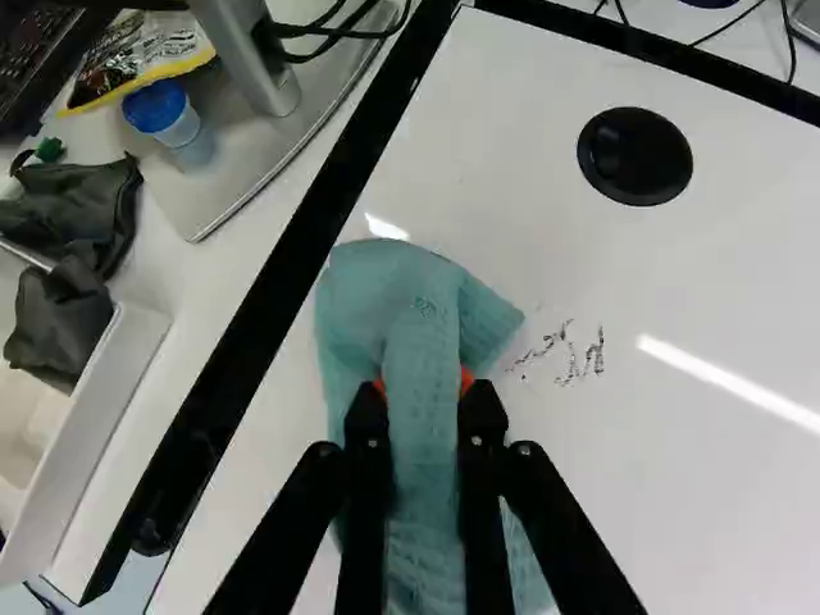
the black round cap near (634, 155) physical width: 9.1 centimetres
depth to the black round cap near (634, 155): 23.5 centimetres
